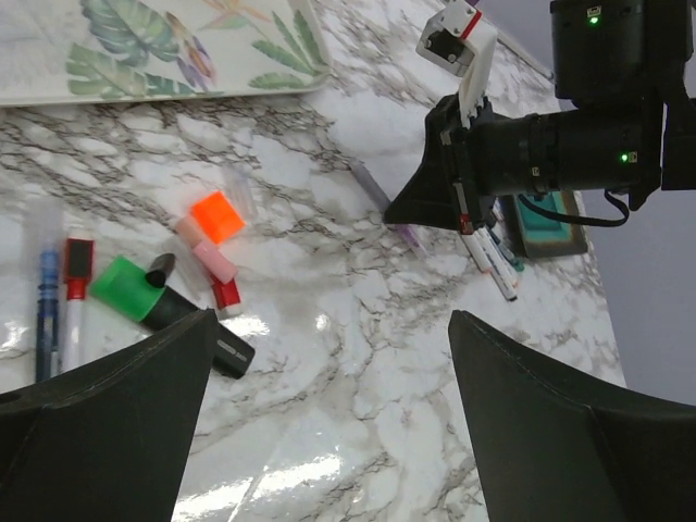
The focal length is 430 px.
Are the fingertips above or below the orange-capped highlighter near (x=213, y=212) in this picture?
The fingertips appear below the orange-capped highlighter near (x=213, y=212) in the picture.
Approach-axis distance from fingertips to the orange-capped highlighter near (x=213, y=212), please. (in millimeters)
Around 132 mm forward.
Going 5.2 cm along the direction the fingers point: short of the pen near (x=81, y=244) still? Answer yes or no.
Yes
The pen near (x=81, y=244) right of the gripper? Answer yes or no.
No
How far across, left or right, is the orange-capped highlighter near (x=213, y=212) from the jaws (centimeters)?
8.7 cm left.
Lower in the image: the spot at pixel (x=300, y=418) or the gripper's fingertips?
The spot at pixel (x=300, y=418) is lower in the image.
